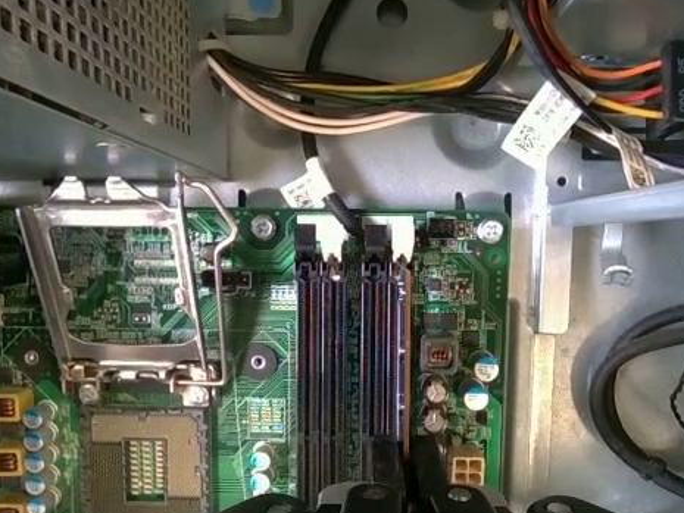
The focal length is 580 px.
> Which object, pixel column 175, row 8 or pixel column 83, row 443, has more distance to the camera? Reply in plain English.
Of pixel column 175, row 8 and pixel column 83, row 443, the camera is farther from pixel column 83, row 443.
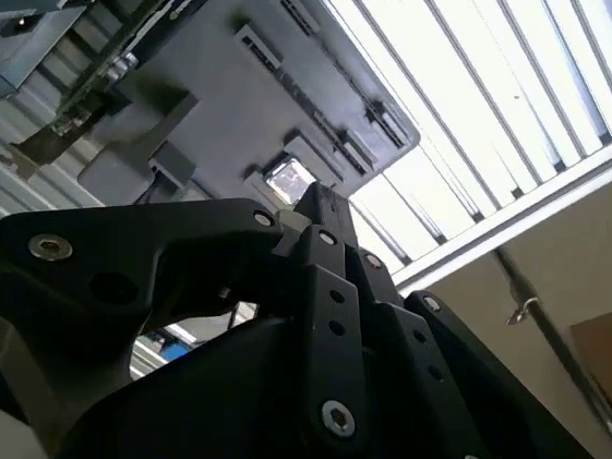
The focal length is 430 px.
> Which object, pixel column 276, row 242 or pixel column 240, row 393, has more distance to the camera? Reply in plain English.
Of pixel column 276, row 242 and pixel column 240, row 393, the camera is farther from pixel column 276, row 242.
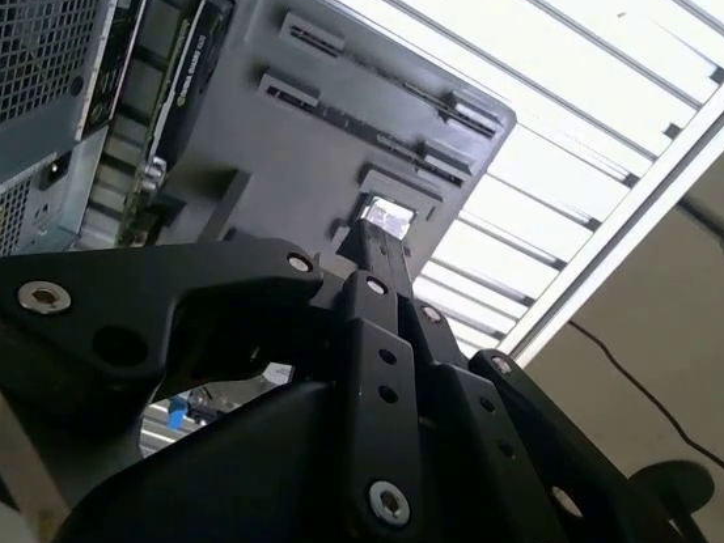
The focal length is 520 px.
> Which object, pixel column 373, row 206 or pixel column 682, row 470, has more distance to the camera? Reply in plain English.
Of pixel column 373, row 206 and pixel column 682, row 470, the camera is farther from pixel column 682, row 470.
